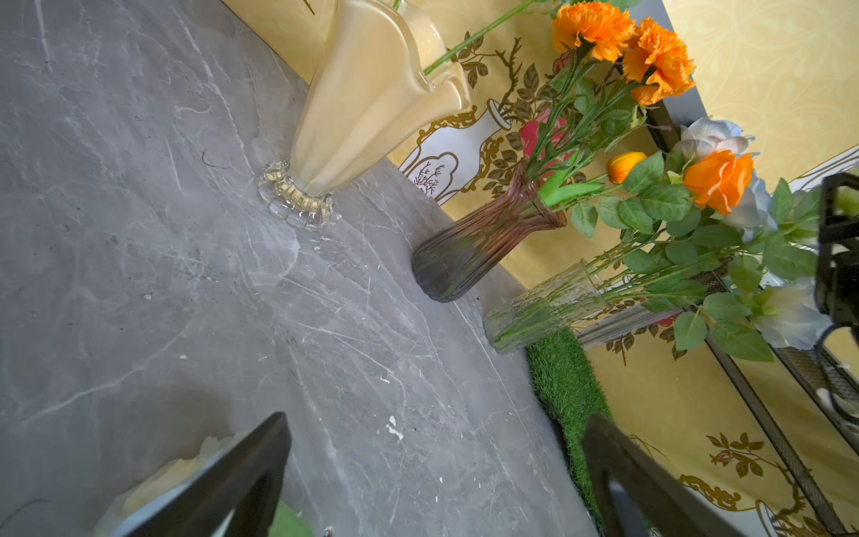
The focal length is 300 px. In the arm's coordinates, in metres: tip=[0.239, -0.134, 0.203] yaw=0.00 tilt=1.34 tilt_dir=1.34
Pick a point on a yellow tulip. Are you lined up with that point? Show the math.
Yellow tulip: at (622, 164)
Going straight down, the gripper lands at: (223, 507)
Gap right in the image: about 0.229 m
Gap up in the image: about 0.308 m
Image right, in the arm's axes = (cos(yaw), sin(yaw)) = (cos(0.00), sin(0.00)) = (1.000, 0.000)
Image up, in the arm's axes = (-sin(yaw), cos(yaw)) = (0.000, 1.000)
Move = gap right * image right + gap up * image up = 0.229 * (1.000, 0.000) + 0.308 * (0.000, 1.000) = (0.229, 0.308) m
New position = tip + move = (0.239, -0.134) + (0.229, 0.308) = (0.468, 0.174) m
Distance to move = sqrt(0.229^2 + 0.308^2) = 0.384 m
Lined up (within 0.02 m)? 0.384 >= 0.02, so no
